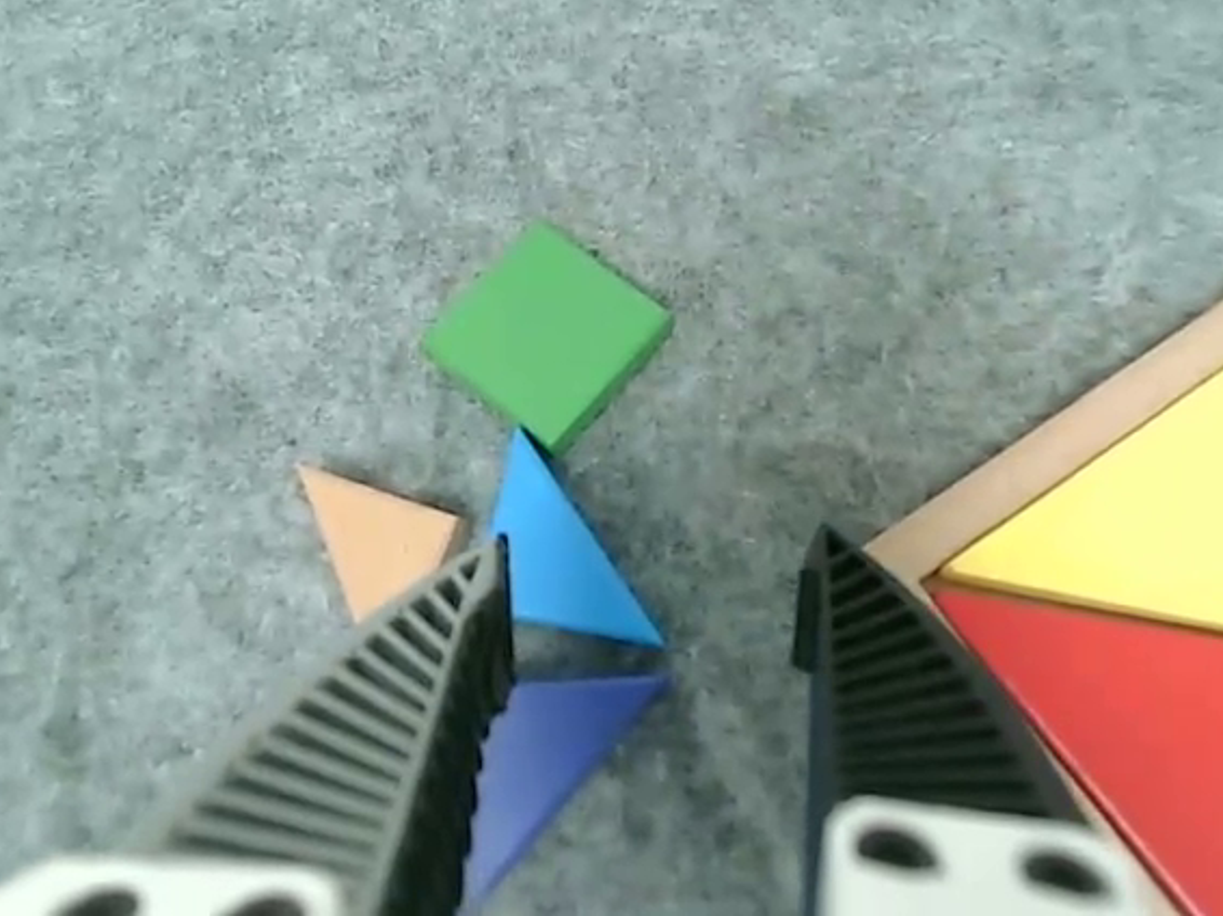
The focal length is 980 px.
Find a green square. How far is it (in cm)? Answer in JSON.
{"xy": [549, 333], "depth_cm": 17.1}
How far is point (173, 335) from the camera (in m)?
0.190
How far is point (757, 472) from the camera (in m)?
0.167
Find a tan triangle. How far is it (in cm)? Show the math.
Location: (377, 528)
Endpoints: (325, 545), (430, 506)
Span in the image = √((430 − 325)² + (545 − 506)²) = 112 px
Physical span ≈ 1.9 cm
Distance from the camera = focal length × physical span ÷ span in the image = 980 × 1.9 ÷ 112 = 16.6 cm
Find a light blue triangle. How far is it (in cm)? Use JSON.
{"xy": [560, 560], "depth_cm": 15.8}
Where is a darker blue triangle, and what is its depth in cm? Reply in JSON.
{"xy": [549, 744], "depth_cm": 14.7}
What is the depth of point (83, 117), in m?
0.212
